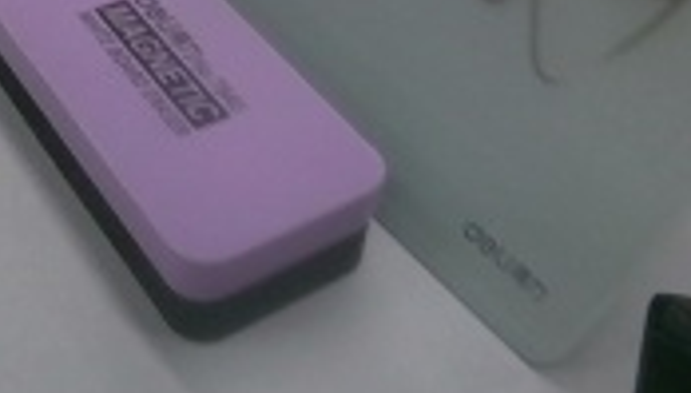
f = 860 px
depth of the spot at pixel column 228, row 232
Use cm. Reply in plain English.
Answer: The camera sees the spot at pixel column 228, row 232 at a depth of 16.0 centimetres.
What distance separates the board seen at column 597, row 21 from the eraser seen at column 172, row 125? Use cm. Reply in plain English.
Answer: The distance of the board seen at column 597, row 21 from the eraser seen at column 172, row 125 is about 8.2 centimetres.
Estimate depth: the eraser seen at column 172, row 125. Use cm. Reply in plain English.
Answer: The eraser seen at column 172, row 125 lies at roughly 17.7 centimetres from the camera.
